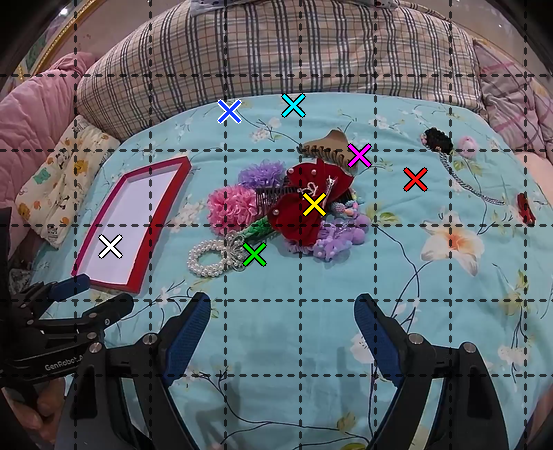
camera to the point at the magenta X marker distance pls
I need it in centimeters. The camera is 32 cm from the point at the magenta X marker.
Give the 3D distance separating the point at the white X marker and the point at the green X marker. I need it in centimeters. Roughly 30 cm in a straight line.
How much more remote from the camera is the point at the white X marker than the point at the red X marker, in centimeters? The gap is 5 cm.
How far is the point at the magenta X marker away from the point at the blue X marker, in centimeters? It's about 33 cm.
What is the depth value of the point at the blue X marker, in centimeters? Approximately 45 cm.
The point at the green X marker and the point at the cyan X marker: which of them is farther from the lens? The point at the cyan X marker.
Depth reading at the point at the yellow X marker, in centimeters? Its depth is about 24 cm.
